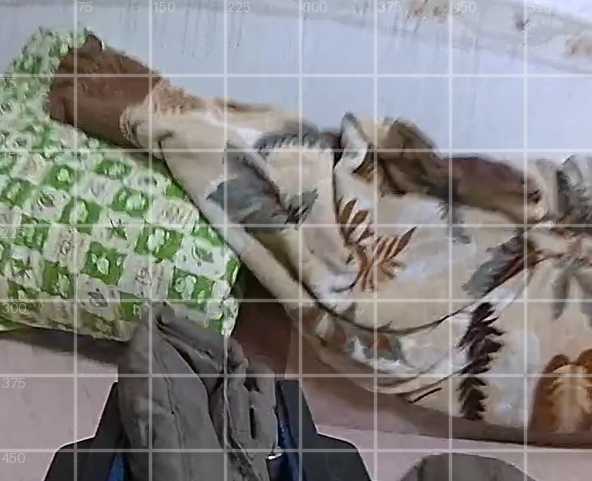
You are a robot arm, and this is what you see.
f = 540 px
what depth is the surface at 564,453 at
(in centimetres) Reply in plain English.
Around 62.3 cm.
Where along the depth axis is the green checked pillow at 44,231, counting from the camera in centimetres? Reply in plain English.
Approximately 54.7 cm.
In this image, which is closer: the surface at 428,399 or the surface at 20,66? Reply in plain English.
Closer: the surface at 428,399
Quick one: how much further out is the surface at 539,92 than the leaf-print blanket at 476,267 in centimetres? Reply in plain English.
My estimate is 20.2 cm.
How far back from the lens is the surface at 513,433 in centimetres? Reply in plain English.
63.3 cm or so.
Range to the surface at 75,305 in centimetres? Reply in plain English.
It's roughly 55.1 cm from the lens.
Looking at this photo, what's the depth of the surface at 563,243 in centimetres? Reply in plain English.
Depth: 72.6 cm.
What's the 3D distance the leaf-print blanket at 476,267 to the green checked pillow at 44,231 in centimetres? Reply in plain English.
Estimated: 51.5 cm.
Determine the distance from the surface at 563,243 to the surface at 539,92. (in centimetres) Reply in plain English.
~29.1 cm
